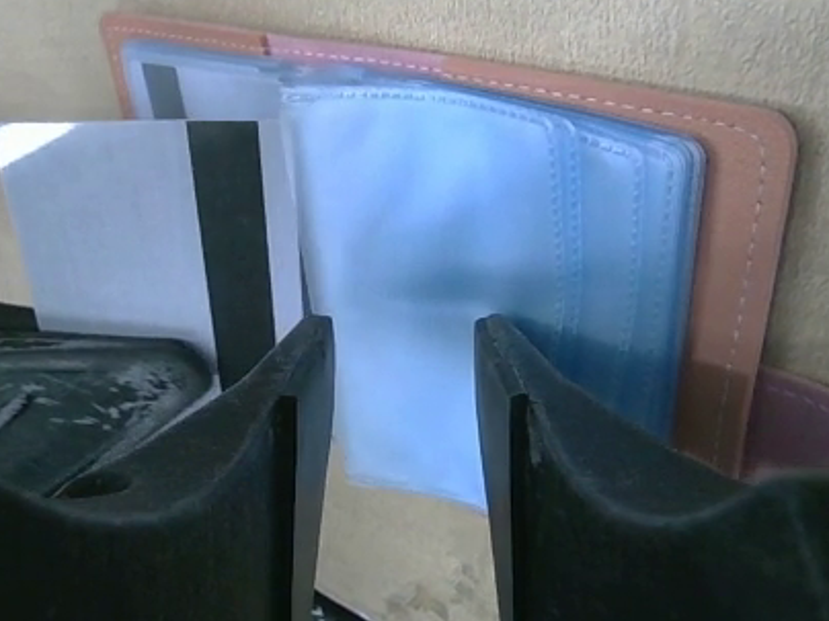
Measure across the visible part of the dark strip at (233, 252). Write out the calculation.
Real span ≈ 1.3 cm
Edges: (204, 255), (267, 249)
Span in the image = sqrt((267 - 204)^2 + (255 - 249)^2) = 63 px
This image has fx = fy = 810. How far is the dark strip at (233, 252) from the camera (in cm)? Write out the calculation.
Distance from the camera = focal length * real span / span in the image = 810 * 1.3 / 63 = 16.7 cm
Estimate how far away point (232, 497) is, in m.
0.070
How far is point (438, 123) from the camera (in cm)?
13.6
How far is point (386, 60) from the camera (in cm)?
14.6
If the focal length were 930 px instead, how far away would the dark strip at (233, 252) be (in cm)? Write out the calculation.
Distance from the camera = focal length * real span / span in the image = 930 * 1.3 / 63 = 19.2 cm
